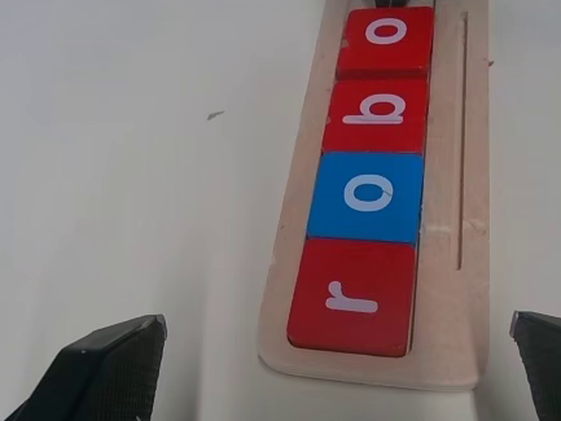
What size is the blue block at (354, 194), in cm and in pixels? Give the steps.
Physical size ≈ 2.8 cm
Edge pixels: (314, 191), (420, 200)
Size in pixels = √((420 − 314)² + (200 − 191)²) = 106 px
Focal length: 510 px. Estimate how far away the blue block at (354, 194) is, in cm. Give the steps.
Depth = focal length × physical size ÷ size in pixels = 510 × 2.8 ÷ 106 = 13.5 cm
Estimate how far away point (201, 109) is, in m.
0.178
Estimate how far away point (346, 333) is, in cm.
11.9
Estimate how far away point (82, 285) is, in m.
0.153
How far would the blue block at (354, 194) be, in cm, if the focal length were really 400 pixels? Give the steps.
Depth = focal length × physical size ÷ size in pixels = 400 × 2.8 ÷ 106 = 10.6 cm
